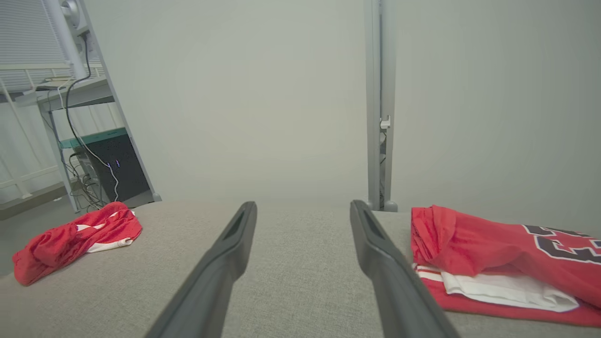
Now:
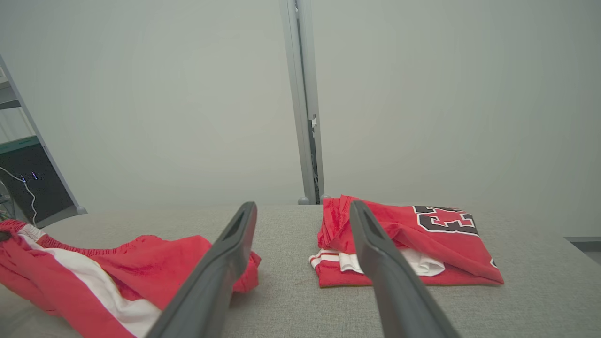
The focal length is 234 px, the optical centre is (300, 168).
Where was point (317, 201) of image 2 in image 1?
[380, 207]
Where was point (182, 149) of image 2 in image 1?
[250, 145]
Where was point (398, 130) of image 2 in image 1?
[486, 136]
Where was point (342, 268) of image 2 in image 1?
[448, 290]
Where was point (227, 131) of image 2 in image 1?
[294, 130]
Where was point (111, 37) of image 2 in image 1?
[194, 40]
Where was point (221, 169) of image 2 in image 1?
[285, 168]
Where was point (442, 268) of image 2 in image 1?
[574, 304]
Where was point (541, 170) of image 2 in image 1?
out of view
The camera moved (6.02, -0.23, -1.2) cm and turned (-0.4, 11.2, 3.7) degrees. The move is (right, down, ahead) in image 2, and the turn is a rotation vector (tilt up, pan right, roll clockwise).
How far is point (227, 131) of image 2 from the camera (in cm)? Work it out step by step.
In image 1: (294, 130)
Lens distortion: small
Corrected for the turn = (294, 130) rotated by (0.4, -11.2, -3.7) degrees = (245, 129)
Parallax in x = 245 - 227 = 18 px
Pixels from centre = 245 - 300 = -55 px
Depth = (focal length * move right - pixels from centre * move ahead) / parallax = (234 * 6.02 - (-55) * (-1.2)) / 18 = (1408.68 - 66) / 18 = 1342.68 / 18 = 74.6 cm
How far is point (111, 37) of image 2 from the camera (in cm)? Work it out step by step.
In image 1: (194, 40)
Lens distortion: too large to triangulate
Depth: about 67.0 cm
